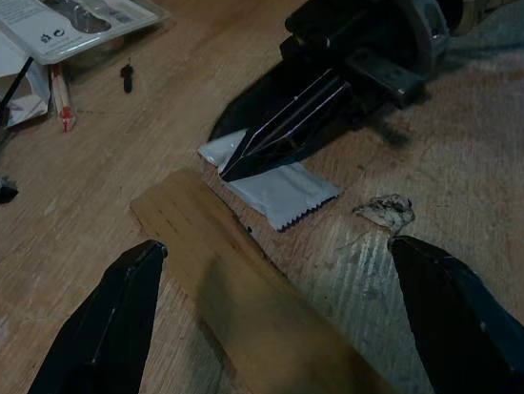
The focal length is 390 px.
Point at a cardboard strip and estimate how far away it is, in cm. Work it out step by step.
Location: (240, 282)
Edges: (224, 353), (295, 289)
Span in the image = √((295 − 224)² + (353 − 289)²) = 96 px
Actual span ≈ 3.9 cm
Depth = focal length × actual span ÷ span in the image = 390 × 3.9 ÷ 96 = 15.8 cm
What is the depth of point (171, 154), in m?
0.230
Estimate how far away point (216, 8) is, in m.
0.345
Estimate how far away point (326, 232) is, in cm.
18.3
